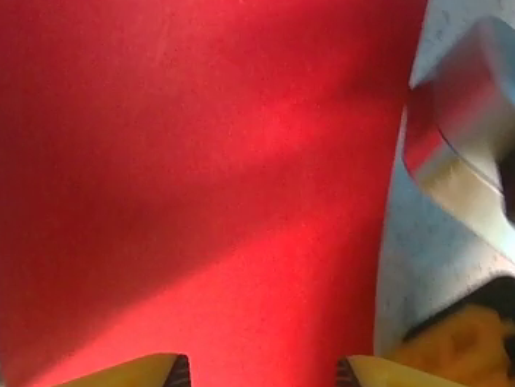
### Say the move that gets the fingers lined up with the metal bracket located at (490,138). Give it in centimeters. Digits only. Positive means left and down.
(-3.5, -3.8)

### fingertips to the metal bracket located at (490,138), forward component along the gripper's axis only (centimeters)? Digits only.
1.4

